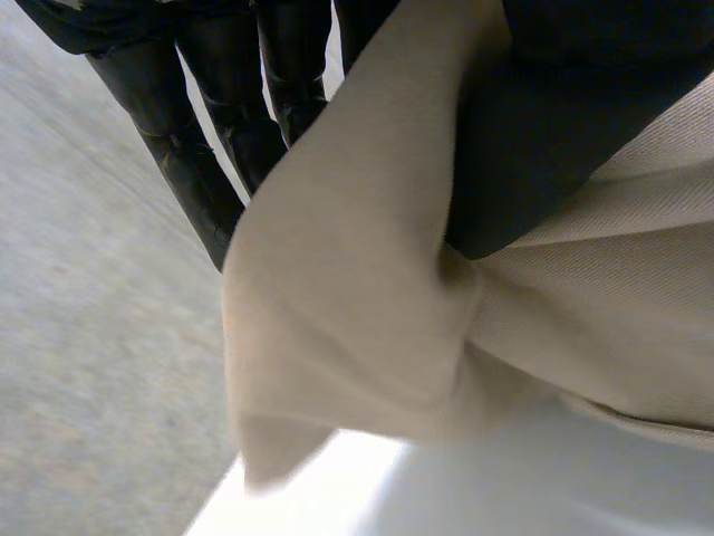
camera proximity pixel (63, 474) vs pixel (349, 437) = pixel (349, 437)
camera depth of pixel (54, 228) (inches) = 20.3
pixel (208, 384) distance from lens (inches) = 22.7
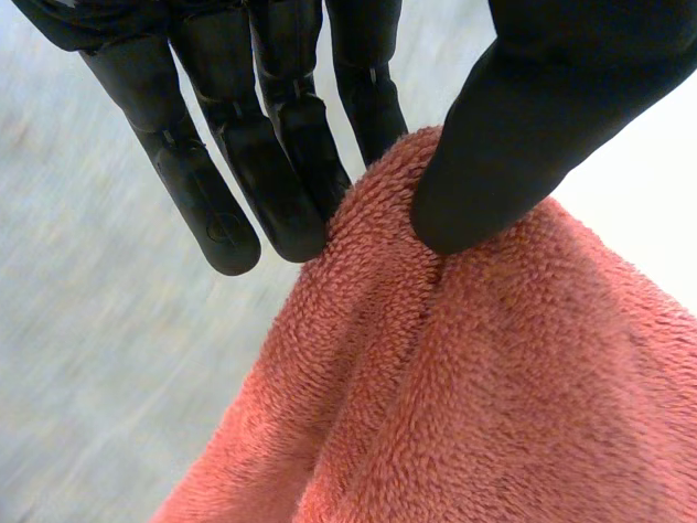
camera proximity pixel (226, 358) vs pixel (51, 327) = pixel (51, 327)
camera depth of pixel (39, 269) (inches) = 17.7
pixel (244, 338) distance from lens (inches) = 21.1
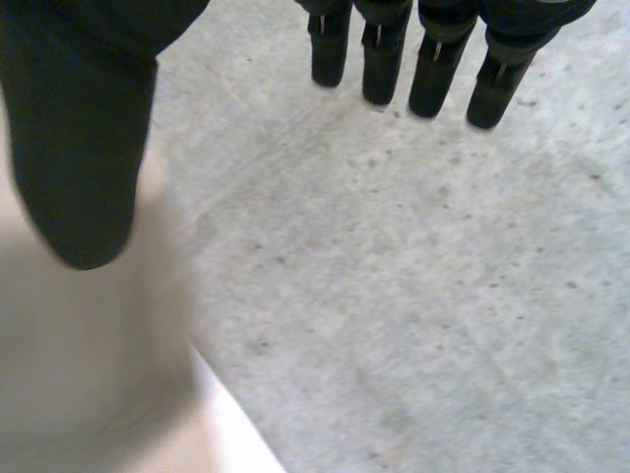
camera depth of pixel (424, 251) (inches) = 20.6
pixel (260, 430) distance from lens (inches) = 20.5
